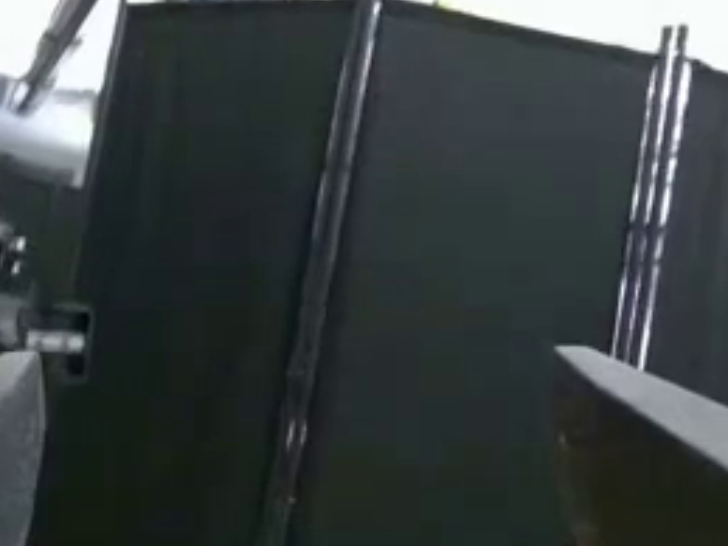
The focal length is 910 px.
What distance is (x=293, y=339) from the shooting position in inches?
60.08

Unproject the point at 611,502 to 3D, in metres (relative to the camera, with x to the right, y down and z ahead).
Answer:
(0.023, 0.022, 0.094)

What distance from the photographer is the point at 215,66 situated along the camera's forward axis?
1619 millimetres

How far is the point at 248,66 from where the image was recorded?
5.244 feet

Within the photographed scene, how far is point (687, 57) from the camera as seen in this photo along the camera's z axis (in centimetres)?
160.8

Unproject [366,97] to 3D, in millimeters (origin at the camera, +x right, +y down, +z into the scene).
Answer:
(-1, -293, 1529)

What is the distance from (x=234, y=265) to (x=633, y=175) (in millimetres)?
692

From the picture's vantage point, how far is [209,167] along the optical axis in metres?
1.602

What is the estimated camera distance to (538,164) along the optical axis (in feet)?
5.227

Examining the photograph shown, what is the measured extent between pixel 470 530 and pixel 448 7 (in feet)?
2.852

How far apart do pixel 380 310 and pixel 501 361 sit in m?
0.221

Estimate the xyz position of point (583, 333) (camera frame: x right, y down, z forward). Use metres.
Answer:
(0.356, 0.099, 1.625)

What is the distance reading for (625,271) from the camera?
1.634 meters

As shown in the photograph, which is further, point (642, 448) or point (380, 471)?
point (380, 471)

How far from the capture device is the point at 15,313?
1.982 ft

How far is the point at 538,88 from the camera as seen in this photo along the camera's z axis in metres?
1.590

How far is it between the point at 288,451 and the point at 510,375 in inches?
15.43

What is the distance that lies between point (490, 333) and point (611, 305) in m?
0.217

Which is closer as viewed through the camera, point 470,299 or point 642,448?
point 642,448

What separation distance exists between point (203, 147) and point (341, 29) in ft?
1.042
